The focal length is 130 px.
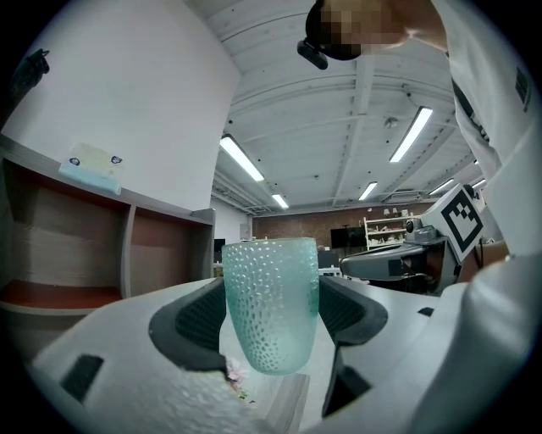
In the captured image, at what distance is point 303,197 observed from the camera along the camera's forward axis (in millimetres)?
4411

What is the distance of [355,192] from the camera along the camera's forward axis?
148.87 inches

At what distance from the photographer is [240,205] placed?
4.776 m

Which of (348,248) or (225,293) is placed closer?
(225,293)

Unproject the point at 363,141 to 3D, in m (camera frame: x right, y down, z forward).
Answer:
(1.633, -1.304, 1.774)

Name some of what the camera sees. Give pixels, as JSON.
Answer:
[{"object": "pale green dimpled glass cup", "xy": [271, 303]}]

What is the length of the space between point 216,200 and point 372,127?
14.839 feet

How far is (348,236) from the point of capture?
156.40 inches

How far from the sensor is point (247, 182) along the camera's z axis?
3441 mm

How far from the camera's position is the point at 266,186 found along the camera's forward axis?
3491 mm

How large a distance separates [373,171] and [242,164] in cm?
307.9

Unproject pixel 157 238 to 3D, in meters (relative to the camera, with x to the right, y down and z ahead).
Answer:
(-0.361, 0.075, 0.328)

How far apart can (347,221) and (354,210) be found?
1.663 ft

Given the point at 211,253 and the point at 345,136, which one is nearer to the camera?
the point at 211,253

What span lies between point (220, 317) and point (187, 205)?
50.0 centimetres

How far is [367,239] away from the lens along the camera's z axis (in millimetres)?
3656

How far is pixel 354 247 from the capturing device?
3.819 meters

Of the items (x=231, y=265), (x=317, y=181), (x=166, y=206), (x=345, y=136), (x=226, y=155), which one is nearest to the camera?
(x=231, y=265)
